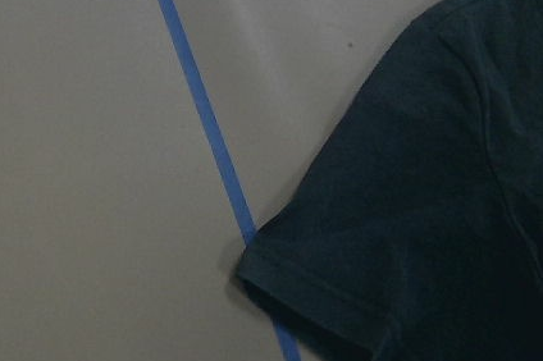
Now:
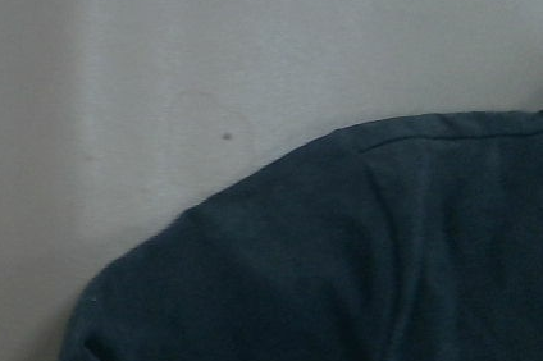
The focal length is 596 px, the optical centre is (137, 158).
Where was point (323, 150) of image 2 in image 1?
[412, 34]
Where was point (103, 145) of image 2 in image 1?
[291, 74]
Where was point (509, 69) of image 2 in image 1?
out of view
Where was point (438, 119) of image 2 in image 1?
out of view
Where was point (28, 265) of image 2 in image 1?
[287, 151]
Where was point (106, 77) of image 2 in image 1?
[274, 34]
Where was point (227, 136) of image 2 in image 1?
[350, 45]
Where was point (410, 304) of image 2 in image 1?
[487, 103]
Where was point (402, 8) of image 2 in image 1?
out of view
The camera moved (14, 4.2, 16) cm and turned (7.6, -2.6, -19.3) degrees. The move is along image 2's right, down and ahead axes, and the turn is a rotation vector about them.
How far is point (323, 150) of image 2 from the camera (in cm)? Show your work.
Match in image 1: (412, 34)
Lens distortion: small
With the camera's turn undone = (412, 34) rotated by (-7.6, 2.6, 19.3) degrees = (456, 214)
Disparity in x = 456 - 323 = 133 px
Pixels from centre = 456 - 137 = 319 px
Depth = (focal length × move right - pixels from centre × move ahead) / disparity = (596 × 14 - 319 × 16) / 133 = (8344 - 5104) / 133 = 3240 / 133 = 24.4 cm
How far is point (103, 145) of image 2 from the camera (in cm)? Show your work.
Match in image 1: (291, 74)
Lens distortion: small
With the camera's turn undone = (291, 74) rotated by (-7.6, 2.6, 19.3) degrees = (325, 212)
Disparity in x = 325 - 103 = 222 px
Pixels from centre = 325 - 137 = 188 px
Depth = (focal length × move right - pixels from centre × move ahead) / disparity = (596 × 14 - 188 × 16) / 222 = (8344 - 3008) / 222 = 5336 / 222 = 24.0 cm
